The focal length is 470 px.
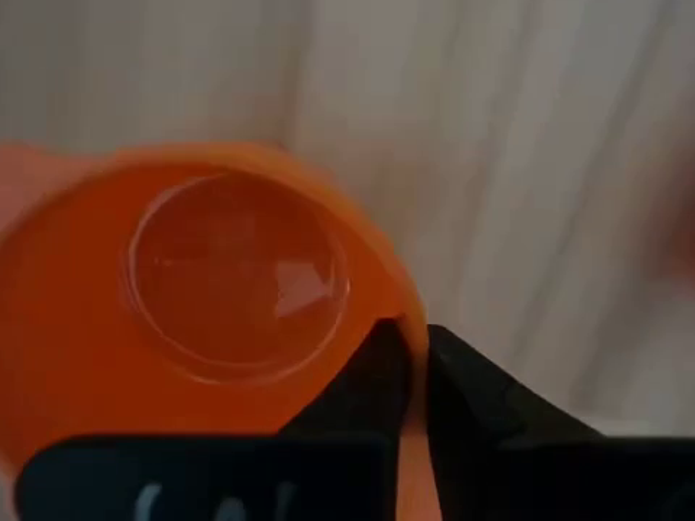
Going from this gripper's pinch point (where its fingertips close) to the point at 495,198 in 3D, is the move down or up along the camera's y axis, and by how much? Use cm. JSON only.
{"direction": "up", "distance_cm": 3.7}

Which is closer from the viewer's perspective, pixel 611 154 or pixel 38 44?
pixel 38 44

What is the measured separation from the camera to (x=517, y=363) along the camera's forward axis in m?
0.156

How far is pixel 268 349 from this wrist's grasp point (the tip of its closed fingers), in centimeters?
4.6

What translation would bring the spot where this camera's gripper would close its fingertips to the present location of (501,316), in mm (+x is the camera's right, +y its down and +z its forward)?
(33, -2, 38)

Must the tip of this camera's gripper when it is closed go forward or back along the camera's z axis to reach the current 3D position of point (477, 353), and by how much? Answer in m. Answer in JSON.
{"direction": "back", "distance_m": 0.024}

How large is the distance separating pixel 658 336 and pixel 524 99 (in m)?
0.102

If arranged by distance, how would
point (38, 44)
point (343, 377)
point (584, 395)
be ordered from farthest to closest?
1. point (584, 395)
2. point (38, 44)
3. point (343, 377)

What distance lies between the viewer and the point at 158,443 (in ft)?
0.115

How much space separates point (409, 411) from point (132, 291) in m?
0.078

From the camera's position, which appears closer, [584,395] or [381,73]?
[381,73]

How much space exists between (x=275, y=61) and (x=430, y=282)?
0.073 metres

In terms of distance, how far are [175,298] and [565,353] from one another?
0.413 feet

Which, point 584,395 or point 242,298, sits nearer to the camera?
point 242,298

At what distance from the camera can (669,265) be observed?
148mm

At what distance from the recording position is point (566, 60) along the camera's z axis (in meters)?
0.118

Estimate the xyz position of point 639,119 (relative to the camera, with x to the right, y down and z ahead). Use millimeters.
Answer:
(82, -40, 126)

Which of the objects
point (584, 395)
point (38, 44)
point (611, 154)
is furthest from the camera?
point (584, 395)

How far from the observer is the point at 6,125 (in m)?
0.109

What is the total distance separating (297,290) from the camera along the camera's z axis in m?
0.127

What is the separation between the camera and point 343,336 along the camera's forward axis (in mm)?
130

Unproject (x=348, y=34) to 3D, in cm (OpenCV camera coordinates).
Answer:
(0.0, -5.3, 11.0)

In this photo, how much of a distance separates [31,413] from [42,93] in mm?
70

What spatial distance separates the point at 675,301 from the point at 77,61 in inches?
7.40

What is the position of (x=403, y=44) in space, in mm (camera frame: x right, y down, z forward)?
(13, -52, 112)

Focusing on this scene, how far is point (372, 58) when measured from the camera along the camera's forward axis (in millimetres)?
112

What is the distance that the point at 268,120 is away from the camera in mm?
115
